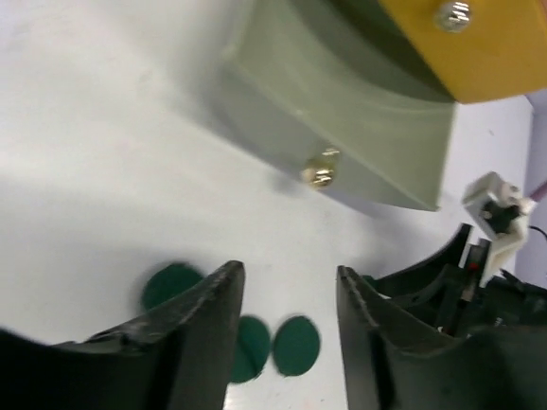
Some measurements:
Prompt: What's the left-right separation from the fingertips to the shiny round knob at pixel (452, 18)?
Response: right 9.6 cm

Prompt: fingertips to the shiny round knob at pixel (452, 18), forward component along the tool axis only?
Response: approx. 16.0 cm

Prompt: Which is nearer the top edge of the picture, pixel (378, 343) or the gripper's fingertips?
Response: the gripper's fingertips

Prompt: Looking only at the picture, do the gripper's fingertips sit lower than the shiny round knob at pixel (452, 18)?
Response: yes

